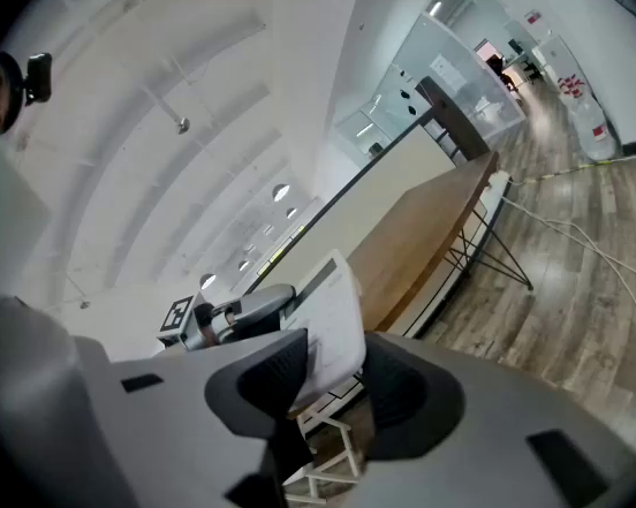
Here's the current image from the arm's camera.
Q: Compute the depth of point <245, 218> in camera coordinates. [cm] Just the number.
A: 533.0
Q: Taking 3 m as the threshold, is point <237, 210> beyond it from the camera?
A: yes
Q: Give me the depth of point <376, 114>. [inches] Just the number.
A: 141.0
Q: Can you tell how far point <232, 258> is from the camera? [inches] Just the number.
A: 223.1
